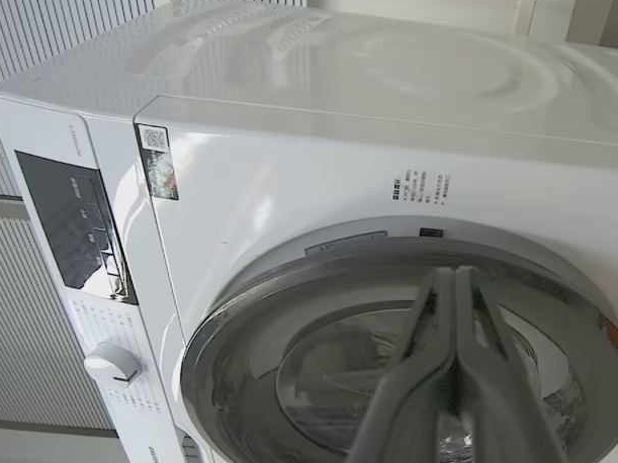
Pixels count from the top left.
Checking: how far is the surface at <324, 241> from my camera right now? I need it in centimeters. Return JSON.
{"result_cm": 42.7}
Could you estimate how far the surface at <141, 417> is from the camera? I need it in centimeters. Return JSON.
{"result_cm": 68.6}
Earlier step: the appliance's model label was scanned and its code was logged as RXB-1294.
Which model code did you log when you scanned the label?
The model code I logged was RXB-1294.
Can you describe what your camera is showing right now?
I see the front of a white front-loading washing machine turned sideways in my view, with its round door closed, a control panel with a knob on the left, and my grey gripper fingers in front of the door.
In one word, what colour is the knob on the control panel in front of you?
White
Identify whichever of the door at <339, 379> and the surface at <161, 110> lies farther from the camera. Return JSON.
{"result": "door at <339, 379>"}
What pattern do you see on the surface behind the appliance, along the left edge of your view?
It has a pattern of narrow parallel lines.
